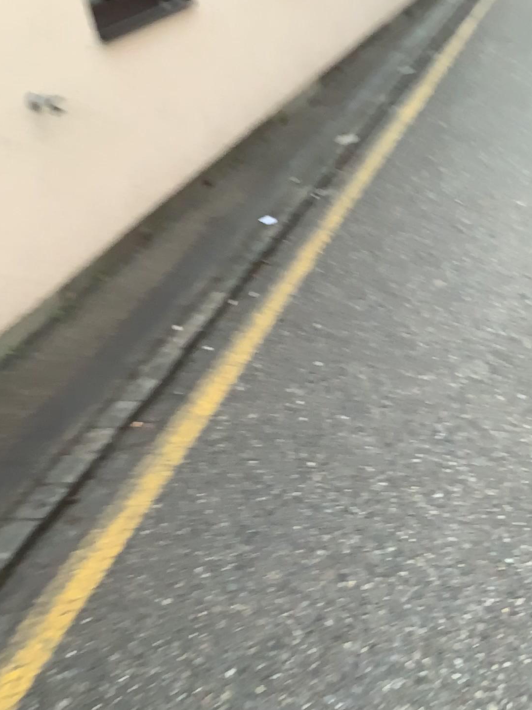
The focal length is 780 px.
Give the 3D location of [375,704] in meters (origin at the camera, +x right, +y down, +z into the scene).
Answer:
(0.21, 0.67, 1.50)

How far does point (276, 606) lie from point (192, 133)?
357cm

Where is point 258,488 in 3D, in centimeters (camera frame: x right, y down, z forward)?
(-2, 38, 220)

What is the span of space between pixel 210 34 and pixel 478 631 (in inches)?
169

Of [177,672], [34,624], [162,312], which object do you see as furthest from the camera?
[162,312]

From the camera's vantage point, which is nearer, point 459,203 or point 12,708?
point 12,708

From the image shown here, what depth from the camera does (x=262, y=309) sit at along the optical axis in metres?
3.34

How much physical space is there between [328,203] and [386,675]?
10.5ft

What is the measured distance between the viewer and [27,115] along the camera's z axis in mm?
3266

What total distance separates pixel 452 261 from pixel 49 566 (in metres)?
2.06

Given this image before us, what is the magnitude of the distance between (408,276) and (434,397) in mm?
974

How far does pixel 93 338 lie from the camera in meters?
3.27

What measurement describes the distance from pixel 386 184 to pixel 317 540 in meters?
2.92

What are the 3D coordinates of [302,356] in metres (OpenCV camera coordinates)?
(0.13, 0.01, 2.86)

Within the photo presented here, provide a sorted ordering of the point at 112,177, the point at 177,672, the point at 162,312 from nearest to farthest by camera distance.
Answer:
the point at 177,672
the point at 162,312
the point at 112,177

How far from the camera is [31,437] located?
103 inches

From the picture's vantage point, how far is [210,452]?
2425 mm

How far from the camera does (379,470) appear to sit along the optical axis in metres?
2.16

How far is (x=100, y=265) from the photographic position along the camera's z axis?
3.94 m

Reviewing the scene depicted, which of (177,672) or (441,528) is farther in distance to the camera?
(441,528)

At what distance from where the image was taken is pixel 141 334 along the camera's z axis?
10.7 feet

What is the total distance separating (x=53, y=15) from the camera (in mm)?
3460
